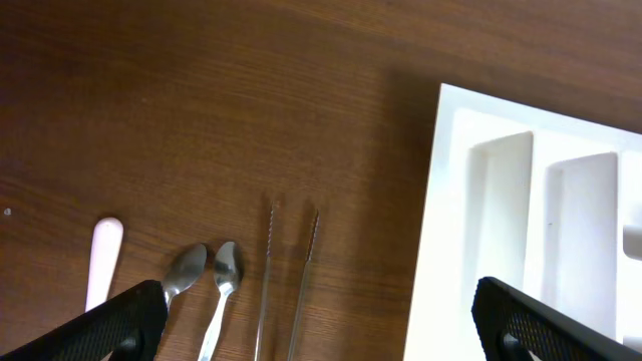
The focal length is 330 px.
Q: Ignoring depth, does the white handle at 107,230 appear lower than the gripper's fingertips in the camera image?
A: no
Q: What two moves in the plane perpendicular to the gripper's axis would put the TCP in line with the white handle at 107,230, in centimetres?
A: left: 18.0 cm, down: 8.4 cm
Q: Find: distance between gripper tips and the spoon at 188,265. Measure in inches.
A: 8.3 in
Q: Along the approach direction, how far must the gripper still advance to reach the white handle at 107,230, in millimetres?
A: 154 mm
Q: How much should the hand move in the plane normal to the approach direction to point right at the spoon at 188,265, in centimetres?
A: left: 11.1 cm, down: 10.9 cm
